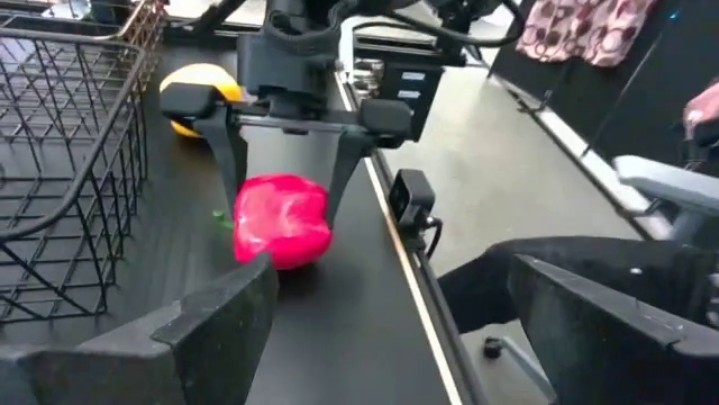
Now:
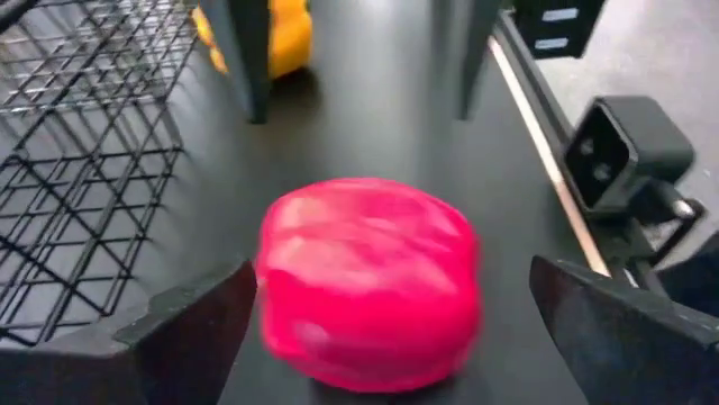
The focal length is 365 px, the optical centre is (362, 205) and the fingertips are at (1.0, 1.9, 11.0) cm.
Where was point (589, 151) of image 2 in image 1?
[397, 195]
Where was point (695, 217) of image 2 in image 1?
[438, 225]
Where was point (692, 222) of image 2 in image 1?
[440, 228]
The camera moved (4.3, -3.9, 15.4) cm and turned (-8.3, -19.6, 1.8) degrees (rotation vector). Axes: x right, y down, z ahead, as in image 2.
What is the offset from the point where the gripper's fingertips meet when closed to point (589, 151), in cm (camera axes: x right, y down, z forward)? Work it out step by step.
Match in image 1: (397, 195)
Lens distortion: small
Corrected for the turn = (397, 195) rotated by (8.3, 19.6, -1.8) degrees = (533, 134)
Shift in x = 533 − 589 = -56 px
Pixels from centre = 533 − 362 = 171 px
Depth = (focal length × move right − pixels from centre × move ahead) ÷ shift = (365 × 4.3 − 171 × 15.4) ÷ (-56) = (1569.5 − 2633.4) ÷ (-56) = -1063.9 ÷ (-56) = 19.0 cm
Right of the camera = (x − centre x) × depth ÷ focal length = (589 − 362) × 19.0 ÷ 365 = 11.8 cm
Down from the camera = (y − centre y) × depth ÷ focal length = (151 − 205) × 19.0 ÷ 365 = -2.8 cm
From the fingertips = (right, down, depth) − fingertips = (11.8, -2.8, 19.0) − (1.0, 1.9, 11.0) = (10.8, -4.7, 8.0) cm
If I closed now, would that point be between the fingertips? no
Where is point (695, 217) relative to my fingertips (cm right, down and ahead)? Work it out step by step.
Match in image 1: (438, 225)
Lens distortion: small
Corrected for the turn = (438, 225) rotated by (8.3, 19.6, -1.8) degrees = (585, 166)
Shift in x = 585 − 695 = -110 px
Pixels from centre = 585 − 362 = 223 px
Depth = (focal length × move right − pixels from centre × move ahead) ÷ shift = (365 × 4.3 − 223 × 15.4) ÷ (-110) = (1569.5 − 3434.2) ÷ (-110) = -1864.7 ÷ (-110) = 17.0 cm
Right of the camera ≈ 15.8 cm
Down from the camera ≈ 0.6 cm
From the fingertips = (right, down, depth) − fingertips = (15.8, 0.6, 17.0) − (1.0, 1.9, 11.0) = (14.8, -1.3, 6.0) cm
If I closed now, would that point be between the fingertips? no
